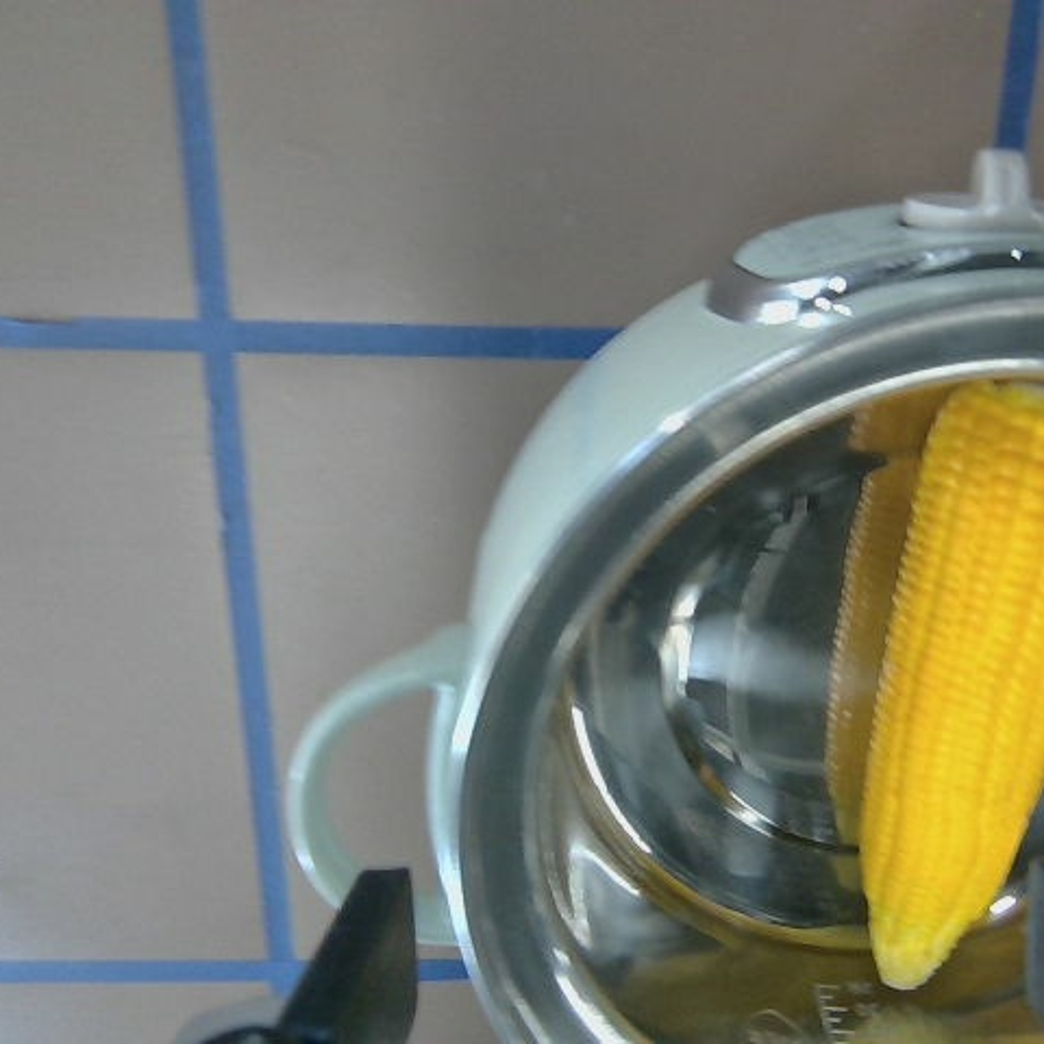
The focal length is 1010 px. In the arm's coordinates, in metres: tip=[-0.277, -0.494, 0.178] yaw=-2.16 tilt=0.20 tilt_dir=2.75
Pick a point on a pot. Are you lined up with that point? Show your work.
Pot: at (651, 879)
Spot straight below the gripper: (657, 579)
Error right in the picture ~ -0.004 m
Error up in the picture ~ -0.081 m
Picture right, in the arm's axes = (cos(yaw), sin(yaw)) = (cos(-2.16), sin(-2.16)) = (-0.556, -0.831)
Picture up, in the arm's axes = (-sin(yaw), cos(yaw)) = (0.831, -0.556)
Move = error right * picture right + error up * picture up = -0.004 * (-0.556, -0.831) + (-0.081) * (0.831, -0.556) = (-0.065, 0.048) m
New position = tip + move = (-0.277, -0.494) + (-0.065, 0.048) = (-0.342, -0.446) m
Distance to move = sqrt((-0.065)**2 + 0.048**2) = 0.081 m
Lined up (within 0.02 m)? 0.081 >= 0.02, so no
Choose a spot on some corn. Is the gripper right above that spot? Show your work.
Corn: at (1023, 490)
Spot straight below the gripper: (657, 579)
Error right in the picture ~ 0.084 m
Error up in the picture ~ 0.040 m
Picture right, in the arm's axes = (cos(yaw), sin(yaw)) = (cos(-2.16), sin(-2.16)) = (-0.556, -0.831)
Picture up, in the arm's axes = (-sin(yaw), cos(yaw)) = (0.831, -0.556)
Move = error right * picture right + error up * picture up = 0.084 * (-0.556, -0.831) + 0.040 * (0.831, -0.556) = (-0.013, -0.092) m
New position = tip + move = (-0.277, -0.494) + (-0.013, -0.092) = (-0.290, -0.586) m
Distance to move = sqrt((-0.013)**2 + (-0.092)**2) = 0.093 m
Lined up (within 0.02 m)? 0.093 >= 0.02, so no
